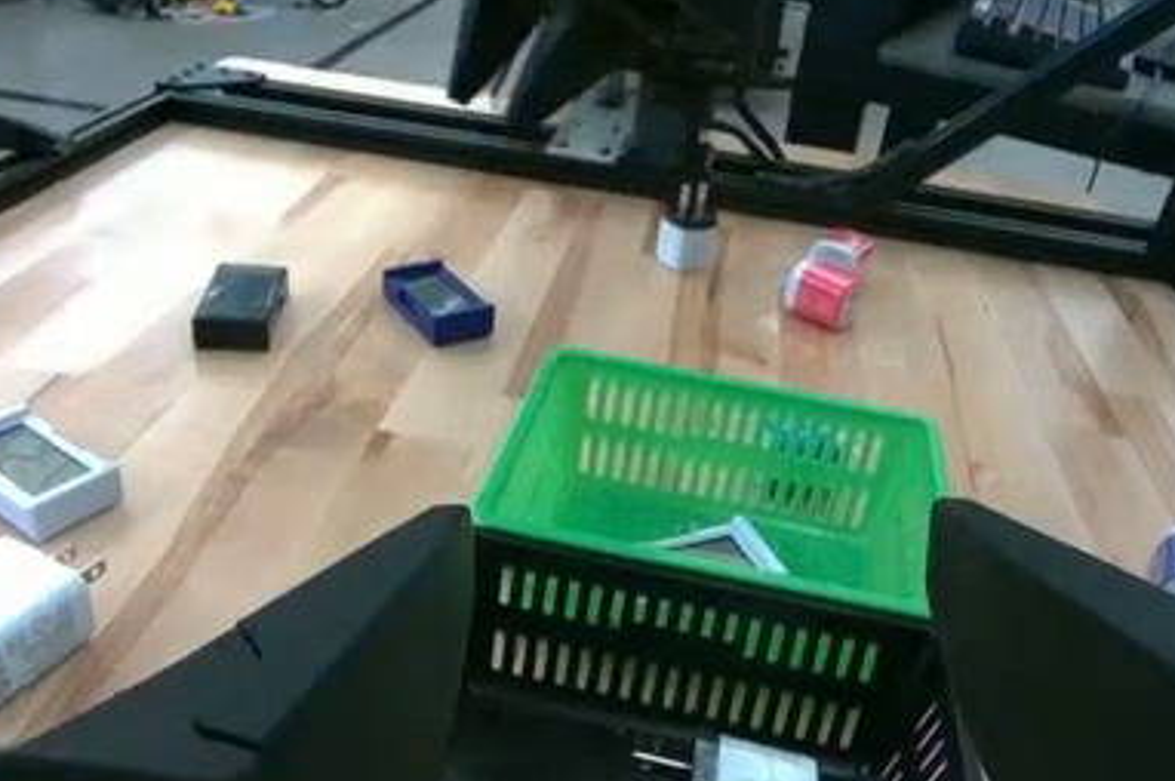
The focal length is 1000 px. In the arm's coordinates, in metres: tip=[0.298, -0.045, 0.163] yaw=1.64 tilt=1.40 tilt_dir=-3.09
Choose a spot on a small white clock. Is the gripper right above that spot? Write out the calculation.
Small white clock: at (29, 475)
Going straight down, the gripper lands: below the picture
Error right in the picture ~ -0.203 m
Error up in the picture ~ 0.204 m
Picture right, in the arm's axes = (cos(yaw), sin(yaw)) = (cos(1.64), sin(1.64)) = (-0.069, 0.998)
Picture up, in the arm's axes = (-sin(yaw), cos(yaw)) = (-0.998, -0.069)
Move = error right * picture right + error up * picture up = -0.203 * (-0.069, 0.998) + 0.204 * (-0.998, -0.069) = (-0.190, -0.217) m
New position = tip + move = (0.298, -0.045) + (-0.190, -0.217) = (0.108, -0.262) m
Distance to move = sqrt((-0.190)**2 + (-0.217)**2) = 0.288 m
Lined up (within 0.02 m)? 0.288 >= 0.02, so no
